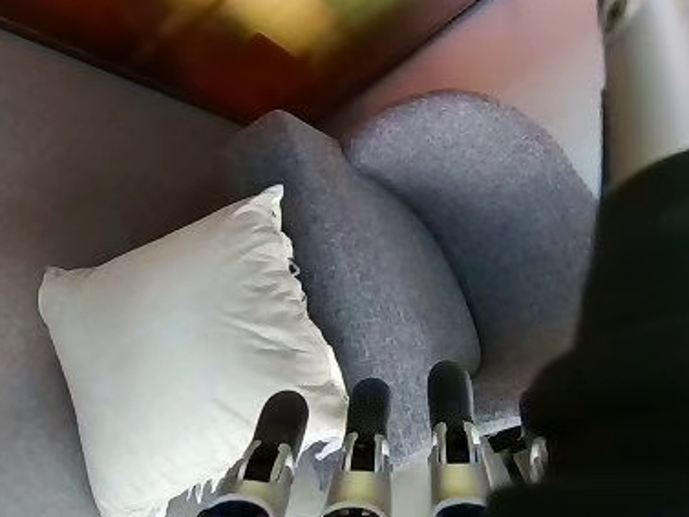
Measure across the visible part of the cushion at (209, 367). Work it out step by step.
True span ≈ 34.0 cm
Edge pixels: (74, 411), (319, 333)
Apparent span = sqrt((319 - 74)^2 + (411 - 333)^2) = 257 px
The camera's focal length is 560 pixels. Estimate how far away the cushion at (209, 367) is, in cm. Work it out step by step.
Depth = focal length * true span / apparent span = 560 * 34.0 / 257 = 74.1 cm
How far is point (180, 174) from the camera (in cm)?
128.1
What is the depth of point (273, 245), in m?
0.807
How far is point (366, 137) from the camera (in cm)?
108.5
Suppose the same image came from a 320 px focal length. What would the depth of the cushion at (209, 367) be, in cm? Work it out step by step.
Depth = focal length * true span / apparent span = 320 * 34.0 / 257 = 42.3 cm
